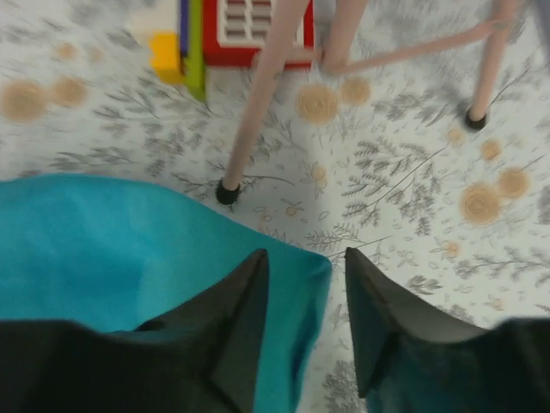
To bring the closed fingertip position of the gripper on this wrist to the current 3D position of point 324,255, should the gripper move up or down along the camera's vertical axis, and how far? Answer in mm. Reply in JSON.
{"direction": "down", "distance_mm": 24}

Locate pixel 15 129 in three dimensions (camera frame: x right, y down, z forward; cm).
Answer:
(-22.9, -6.8, 34.8)

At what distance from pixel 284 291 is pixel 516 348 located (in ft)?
0.96

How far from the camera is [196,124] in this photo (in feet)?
1.14

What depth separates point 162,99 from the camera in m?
0.35

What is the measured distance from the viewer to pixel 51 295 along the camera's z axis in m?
0.32

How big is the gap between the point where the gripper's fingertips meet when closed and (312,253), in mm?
175

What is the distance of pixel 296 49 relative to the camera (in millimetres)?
325

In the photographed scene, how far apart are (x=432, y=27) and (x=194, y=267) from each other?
0.32 metres

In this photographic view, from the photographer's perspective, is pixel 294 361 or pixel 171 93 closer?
pixel 294 361

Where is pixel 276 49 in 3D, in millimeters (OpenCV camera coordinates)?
(1, -77, 183)

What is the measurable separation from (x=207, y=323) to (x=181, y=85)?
12.38 inches

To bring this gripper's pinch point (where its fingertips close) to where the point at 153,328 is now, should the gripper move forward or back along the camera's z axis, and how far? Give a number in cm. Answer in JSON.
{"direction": "back", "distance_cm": 7.1}

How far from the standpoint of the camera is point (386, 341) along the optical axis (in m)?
0.07

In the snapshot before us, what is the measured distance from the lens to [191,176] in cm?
34.2

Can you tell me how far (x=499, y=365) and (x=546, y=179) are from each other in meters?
0.39

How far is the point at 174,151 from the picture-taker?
345mm

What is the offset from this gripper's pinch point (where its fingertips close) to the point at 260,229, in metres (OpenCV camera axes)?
(-0.025, 0.000, 0.187)

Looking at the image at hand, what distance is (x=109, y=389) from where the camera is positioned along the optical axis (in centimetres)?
4.1

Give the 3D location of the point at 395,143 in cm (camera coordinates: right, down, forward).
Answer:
(11.5, -6.0, 34.5)

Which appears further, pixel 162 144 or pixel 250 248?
pixel 162 144

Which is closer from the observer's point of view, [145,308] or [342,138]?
[145,308]

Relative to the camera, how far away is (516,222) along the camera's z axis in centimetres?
33.5

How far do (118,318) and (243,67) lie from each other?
0.25 metres

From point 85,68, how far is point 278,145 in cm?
19.0
